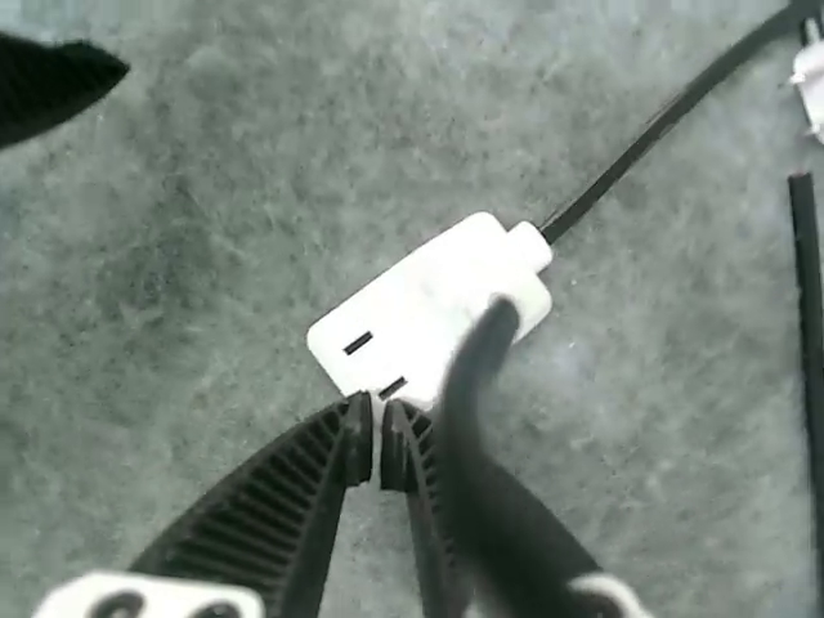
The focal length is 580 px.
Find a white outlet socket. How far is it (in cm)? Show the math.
Position in the image: (431, 303)
Edge pixels: (340, 390), (544, 239)
Size in pixels = sqrt((544 - 340)^2 + (390 - 239)^2) = 254 px
Physical size: about 6.6 cm
Depth = focal length * physical size / size in pixels = 580 * 6.6 / 254 = 15.1 cm
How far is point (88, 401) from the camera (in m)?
0.139
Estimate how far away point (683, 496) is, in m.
0.155
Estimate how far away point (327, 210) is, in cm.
15.1
